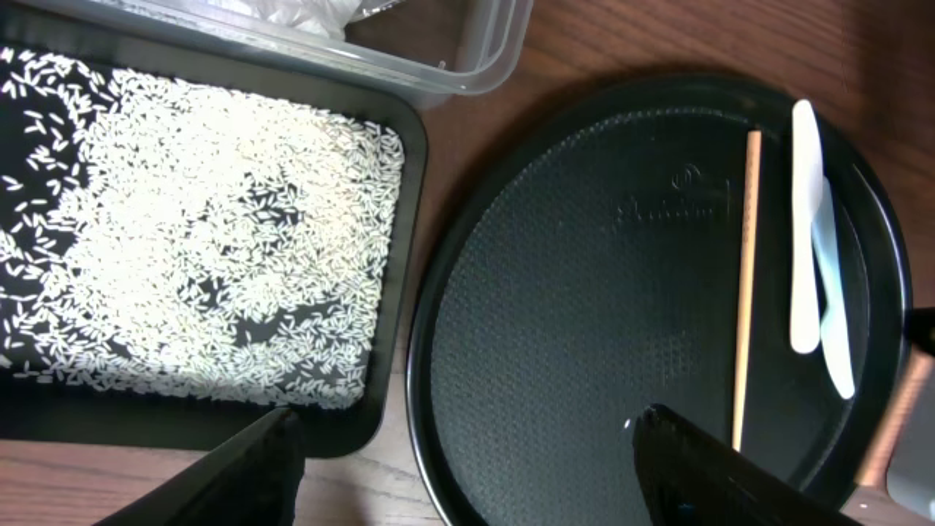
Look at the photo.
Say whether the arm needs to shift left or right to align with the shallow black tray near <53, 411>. left
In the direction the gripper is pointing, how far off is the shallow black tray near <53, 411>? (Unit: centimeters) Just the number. 10.9
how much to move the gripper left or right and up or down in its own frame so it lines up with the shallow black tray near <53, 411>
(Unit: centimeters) 21.1 left and 9.9 down
